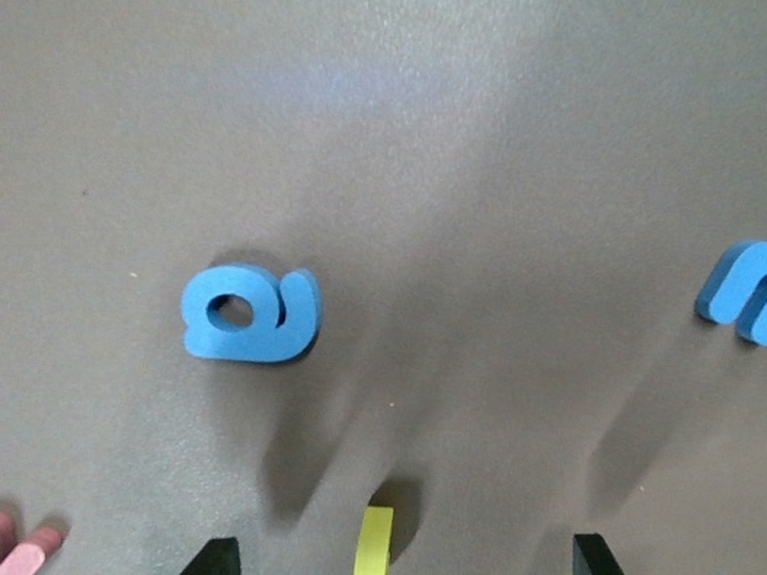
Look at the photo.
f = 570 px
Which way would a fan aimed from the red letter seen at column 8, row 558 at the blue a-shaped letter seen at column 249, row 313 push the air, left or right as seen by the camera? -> Right
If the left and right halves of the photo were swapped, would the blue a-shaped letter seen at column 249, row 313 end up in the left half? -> No
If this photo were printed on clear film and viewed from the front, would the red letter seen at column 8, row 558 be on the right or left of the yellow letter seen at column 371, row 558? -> Left
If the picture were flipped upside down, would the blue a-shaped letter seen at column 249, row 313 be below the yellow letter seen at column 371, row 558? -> Yes
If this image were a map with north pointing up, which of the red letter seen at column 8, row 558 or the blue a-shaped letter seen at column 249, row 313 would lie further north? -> The blue a-shaped letter
